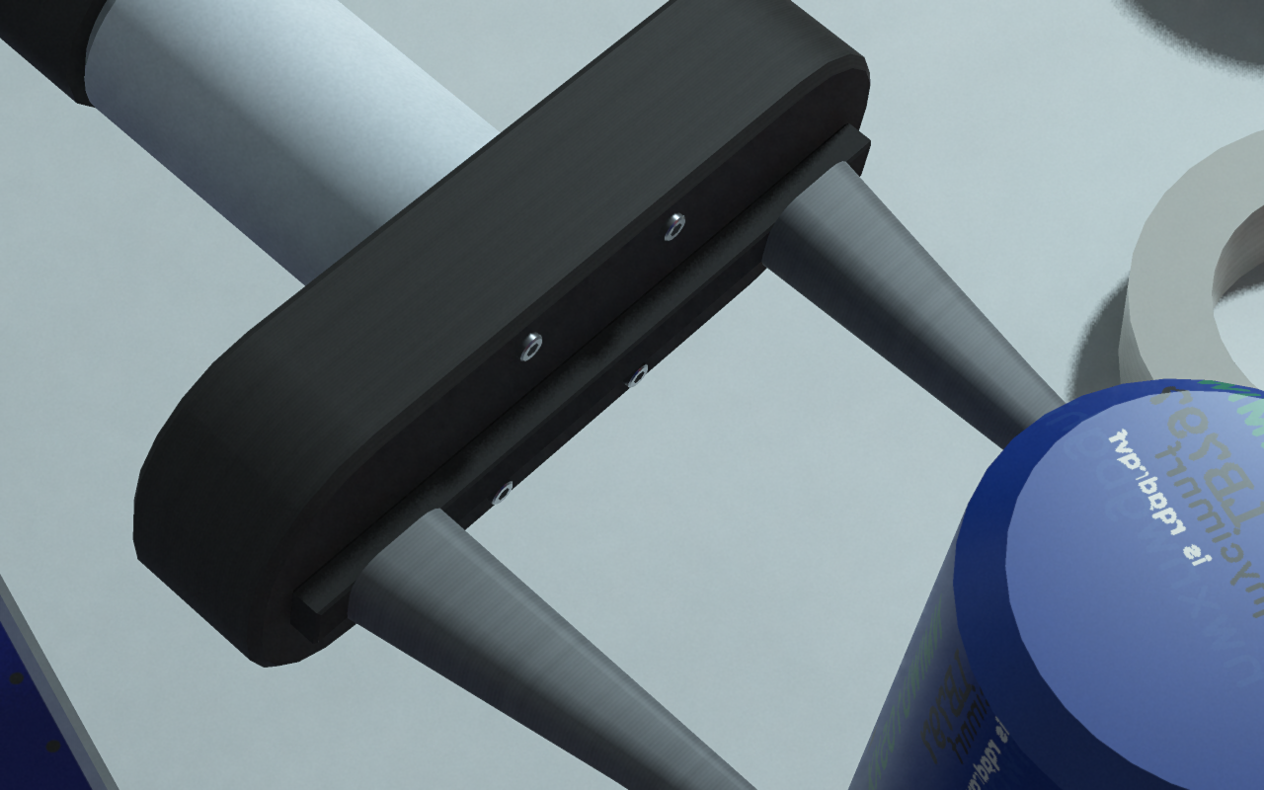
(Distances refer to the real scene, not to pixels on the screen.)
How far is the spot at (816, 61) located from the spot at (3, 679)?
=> About 118.6 cm.
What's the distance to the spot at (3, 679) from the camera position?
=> About 167.9 cm.
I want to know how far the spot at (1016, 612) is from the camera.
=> About 46.2 cm.
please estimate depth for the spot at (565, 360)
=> About 54.9 cm.
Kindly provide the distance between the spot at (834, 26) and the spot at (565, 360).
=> About 32.5 cm.
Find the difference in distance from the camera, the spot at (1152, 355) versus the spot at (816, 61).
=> About 20.2 cm.
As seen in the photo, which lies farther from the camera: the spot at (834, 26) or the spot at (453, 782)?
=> The spot at (834, 26).
